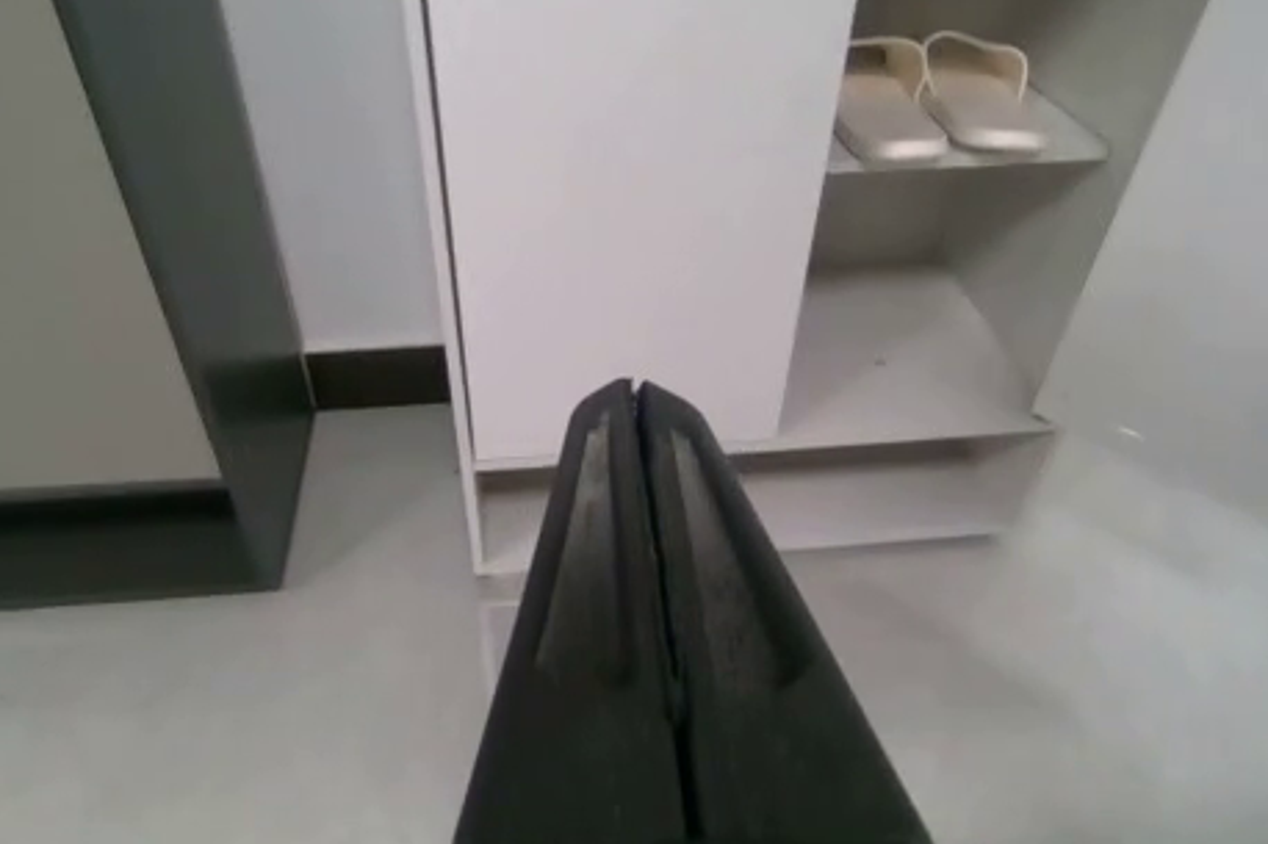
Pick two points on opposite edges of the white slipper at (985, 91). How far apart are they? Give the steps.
True size ≈ 7.5 cm
Endpoints: (923, 91), (1022, 91)
Size in pixels = 1022 − 923 = 99 px
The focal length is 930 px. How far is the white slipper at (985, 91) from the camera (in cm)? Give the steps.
Depth = focal length × true size ÷ size in pixels = 930 × 7.5 ÷ 99 = 70.5 cm
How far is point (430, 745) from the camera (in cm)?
70.5
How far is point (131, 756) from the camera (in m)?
0.699
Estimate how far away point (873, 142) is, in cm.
62.7
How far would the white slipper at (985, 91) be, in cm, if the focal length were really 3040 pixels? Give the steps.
Depth = focal length × true size ÷ size in pixels = 3040 × 7.5 ÷ 99 = 230.3 cm
